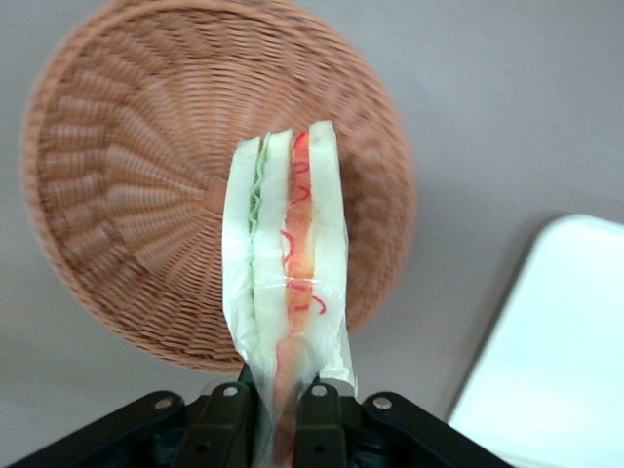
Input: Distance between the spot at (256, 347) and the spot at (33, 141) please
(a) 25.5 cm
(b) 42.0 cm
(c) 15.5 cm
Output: a
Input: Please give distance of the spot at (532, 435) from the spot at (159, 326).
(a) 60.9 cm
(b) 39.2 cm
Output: b
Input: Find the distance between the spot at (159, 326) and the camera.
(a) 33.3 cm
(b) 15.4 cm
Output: a
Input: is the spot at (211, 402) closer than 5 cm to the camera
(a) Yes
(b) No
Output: b
